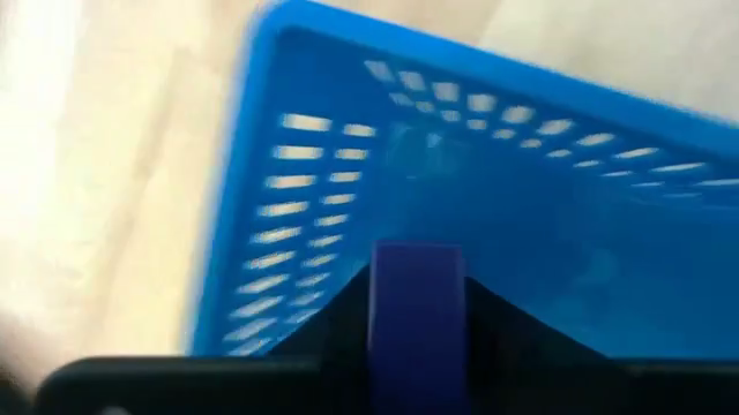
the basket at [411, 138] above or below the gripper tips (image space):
Above.
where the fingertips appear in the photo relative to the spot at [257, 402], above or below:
Above.
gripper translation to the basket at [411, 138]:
Right: 0.003 meters; up: 0.035 meters; forward: 0.030 meters.
